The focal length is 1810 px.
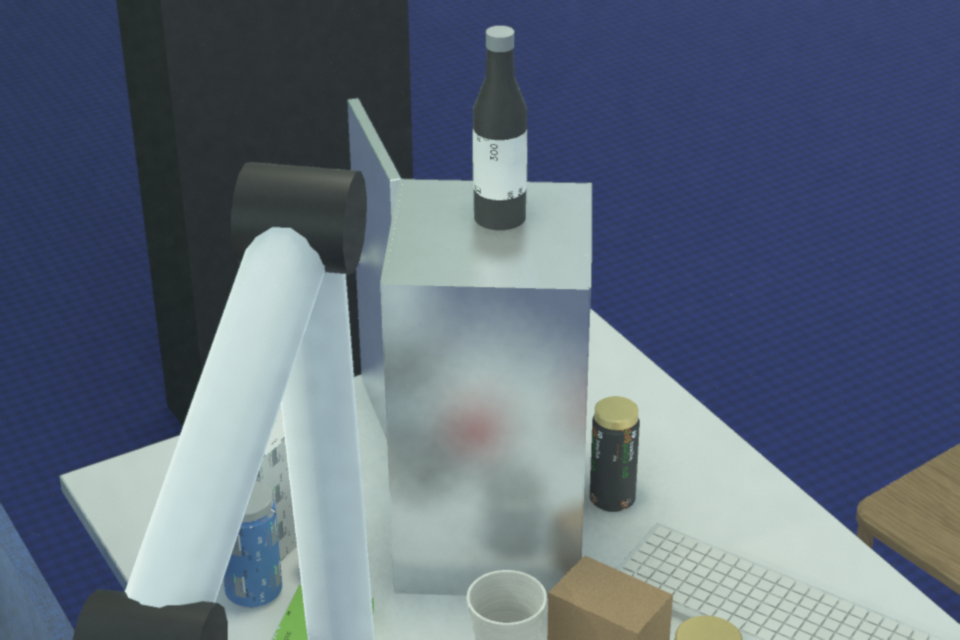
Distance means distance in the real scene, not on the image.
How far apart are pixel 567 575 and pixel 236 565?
0.392 meters

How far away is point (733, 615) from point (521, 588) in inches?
10.24

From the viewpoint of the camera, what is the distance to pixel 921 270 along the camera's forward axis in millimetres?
4469

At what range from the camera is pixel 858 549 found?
227.0 centimetres

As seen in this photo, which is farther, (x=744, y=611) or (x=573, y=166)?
(x=573, y=166)

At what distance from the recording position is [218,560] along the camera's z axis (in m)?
1.367

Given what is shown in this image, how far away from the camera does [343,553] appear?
5.589ft

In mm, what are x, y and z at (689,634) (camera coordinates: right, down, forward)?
(224, 337, 1940)

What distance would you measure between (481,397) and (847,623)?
51.9 cm

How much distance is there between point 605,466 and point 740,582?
0.737ft

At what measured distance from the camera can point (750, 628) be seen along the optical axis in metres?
2.129

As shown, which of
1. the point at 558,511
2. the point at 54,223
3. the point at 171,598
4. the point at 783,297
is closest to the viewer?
the point at 171,598

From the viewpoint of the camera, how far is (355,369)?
3909 mm

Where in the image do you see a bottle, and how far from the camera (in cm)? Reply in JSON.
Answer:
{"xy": [500, 139], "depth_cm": 198.8}

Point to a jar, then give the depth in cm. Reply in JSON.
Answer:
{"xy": [614, 454], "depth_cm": 227.4}

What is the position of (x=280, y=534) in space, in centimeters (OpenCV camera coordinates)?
(-24.6, 26.5, 223.6)

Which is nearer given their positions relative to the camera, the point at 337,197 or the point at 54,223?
the point at 337,197

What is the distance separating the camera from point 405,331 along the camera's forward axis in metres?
1.992

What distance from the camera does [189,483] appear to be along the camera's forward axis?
4.505 feet
